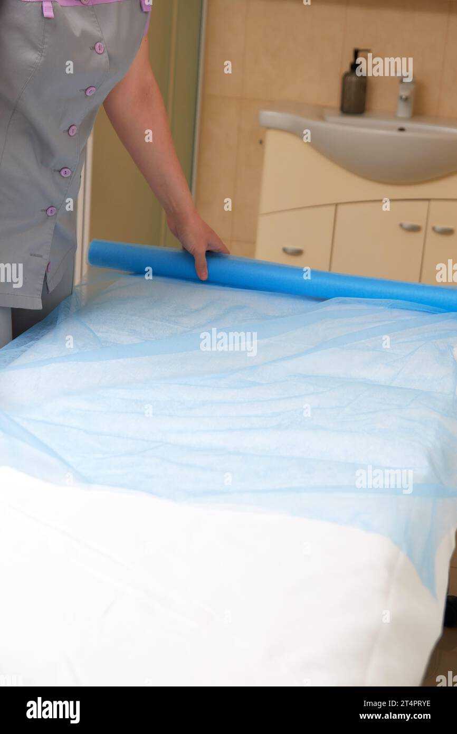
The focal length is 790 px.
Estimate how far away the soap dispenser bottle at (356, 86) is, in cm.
285.5
